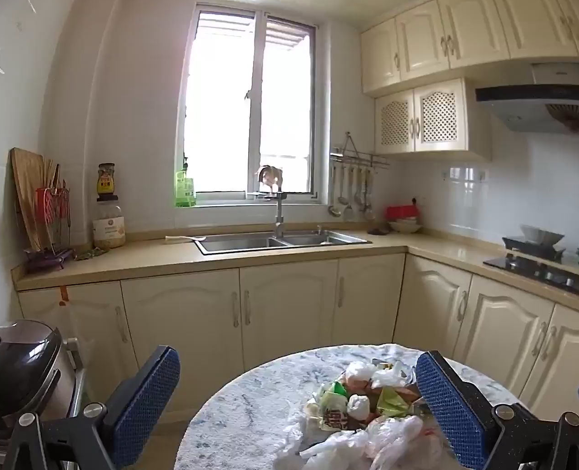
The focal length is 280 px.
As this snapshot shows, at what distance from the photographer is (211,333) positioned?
38.69 inches

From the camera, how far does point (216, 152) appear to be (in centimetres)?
156.1

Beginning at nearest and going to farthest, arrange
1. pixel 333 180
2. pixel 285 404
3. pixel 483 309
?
1. pixel 285 404
2. pixel 483 309
3. pixel 333 180

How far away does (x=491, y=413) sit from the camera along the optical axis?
5.7cm

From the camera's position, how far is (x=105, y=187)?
1110 millimetres

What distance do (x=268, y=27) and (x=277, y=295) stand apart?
68.57 inches

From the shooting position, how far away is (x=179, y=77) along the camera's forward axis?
1.266 metres

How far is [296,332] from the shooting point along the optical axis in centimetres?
114.3

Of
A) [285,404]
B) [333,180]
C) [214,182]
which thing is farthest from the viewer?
[333,180]

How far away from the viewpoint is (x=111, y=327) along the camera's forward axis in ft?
2.664

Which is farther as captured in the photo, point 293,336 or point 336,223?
point 336,223

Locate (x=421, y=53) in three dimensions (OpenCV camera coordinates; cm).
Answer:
(75.6, -111.3, 131.1)

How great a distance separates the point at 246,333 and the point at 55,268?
79.8 cm

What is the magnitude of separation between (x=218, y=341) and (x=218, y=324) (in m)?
0.069

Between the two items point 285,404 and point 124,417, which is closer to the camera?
point 124,417

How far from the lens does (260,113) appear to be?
5.305 feet

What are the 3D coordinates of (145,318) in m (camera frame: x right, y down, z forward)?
(-0.503, 0.274, 0.868)

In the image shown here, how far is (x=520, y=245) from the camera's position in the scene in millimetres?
903

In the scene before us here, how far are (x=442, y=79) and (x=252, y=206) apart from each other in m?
1.352

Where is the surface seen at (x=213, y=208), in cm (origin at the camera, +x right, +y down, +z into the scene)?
(-40.1, -14.8, 148.0)

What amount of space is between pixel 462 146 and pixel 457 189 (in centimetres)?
43.9

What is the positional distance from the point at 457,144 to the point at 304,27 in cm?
132.7

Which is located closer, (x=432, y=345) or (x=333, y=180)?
(x=432, y=345)
